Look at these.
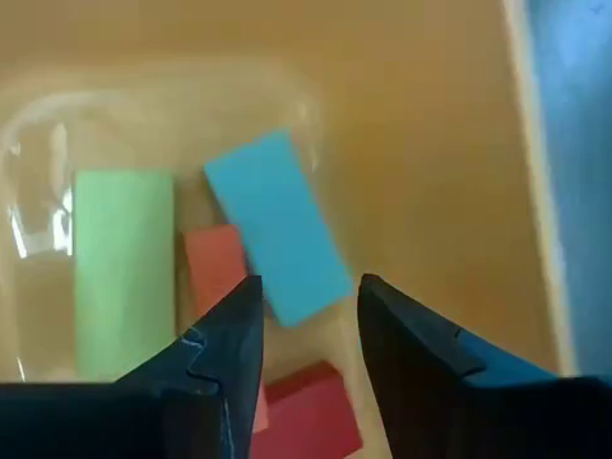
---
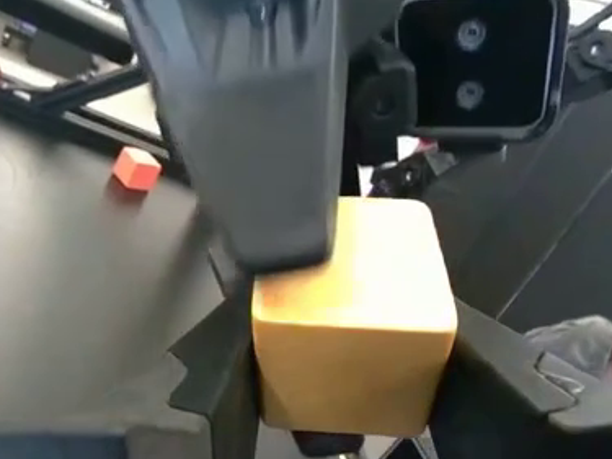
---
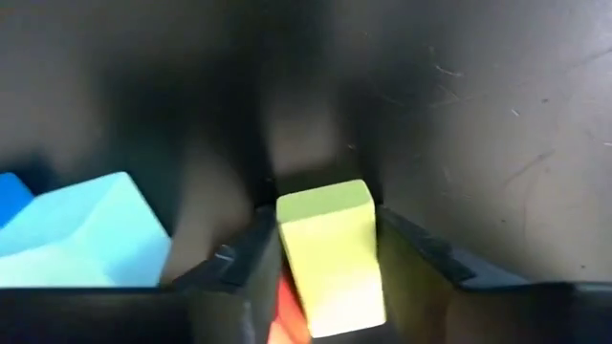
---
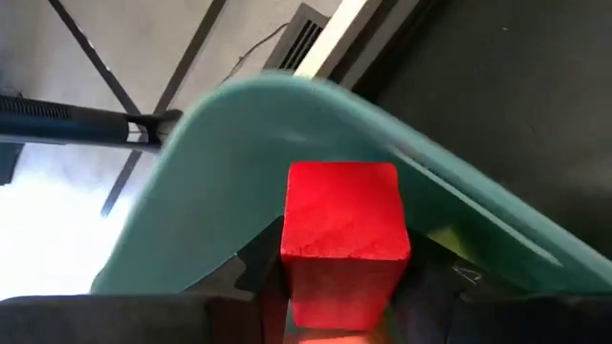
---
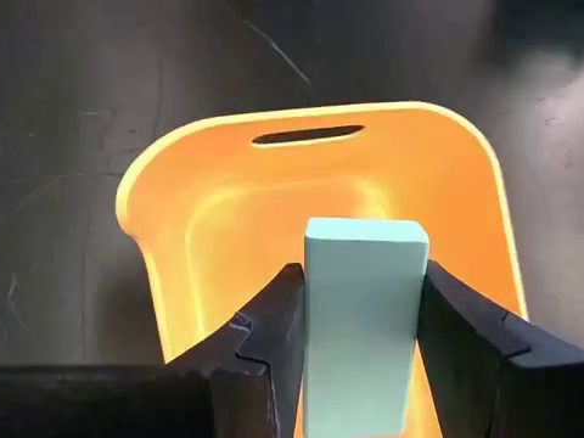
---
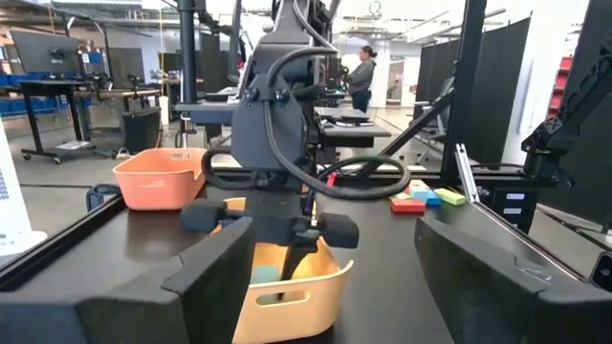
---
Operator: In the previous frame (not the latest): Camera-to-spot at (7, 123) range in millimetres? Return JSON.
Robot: {"value_mm": 187}
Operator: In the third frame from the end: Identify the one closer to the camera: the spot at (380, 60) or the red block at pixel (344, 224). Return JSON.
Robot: {"value": "red block at pixel (344, 224)"}
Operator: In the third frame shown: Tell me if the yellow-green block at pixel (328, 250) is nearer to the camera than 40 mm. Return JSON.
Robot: {"value": false}
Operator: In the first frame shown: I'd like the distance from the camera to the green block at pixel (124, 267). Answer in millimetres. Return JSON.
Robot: {"value_mm": 115}
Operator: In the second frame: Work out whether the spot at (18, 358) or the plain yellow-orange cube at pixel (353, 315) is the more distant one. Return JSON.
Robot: {"value": "spot at (18, 358)"}
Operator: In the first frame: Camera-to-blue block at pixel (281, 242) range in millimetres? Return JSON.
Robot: {"value_mm": 124}
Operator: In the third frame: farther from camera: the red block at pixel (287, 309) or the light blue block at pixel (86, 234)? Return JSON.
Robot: {"value": "red block"}
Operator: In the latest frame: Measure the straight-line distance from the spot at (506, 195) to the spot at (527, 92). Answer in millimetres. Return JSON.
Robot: {"value_mm": 2401}
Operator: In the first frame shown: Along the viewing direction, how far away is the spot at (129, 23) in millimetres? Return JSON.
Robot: {"value_mm": 106}
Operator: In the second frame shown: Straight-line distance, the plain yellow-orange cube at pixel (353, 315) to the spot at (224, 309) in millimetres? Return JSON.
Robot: {"value_mm": 31}
